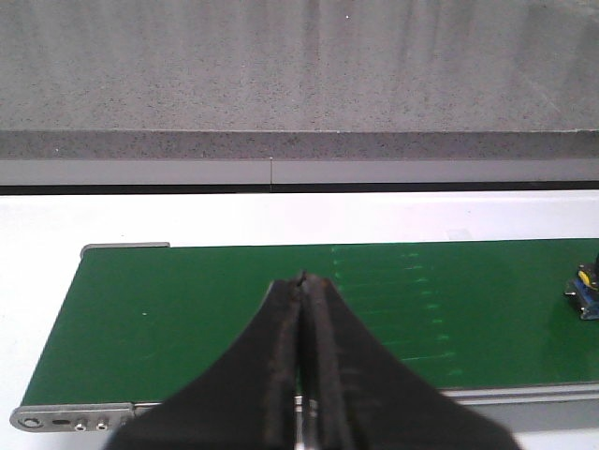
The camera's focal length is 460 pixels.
**Question:** For this image, is the camera closer to the point at column 505, row 201 or not, when compared with the point at column 21, row 320? (Y/N)
**Answer:** N.

**Question:** Is the distance from the camera to the point at column 186, row 245 greater than the distance to the point at column 507, row 85? (Y/N)
**Answer:** N.

**Question:** Can you measure the point at column 186, row 245 to the point at column 43, row 136?
**Answer:** 205 mm.

**Question:** What margin of depth does the point at column 43, row 136 have over the point at column 364, row 258?
**Answer:** 104 mm.

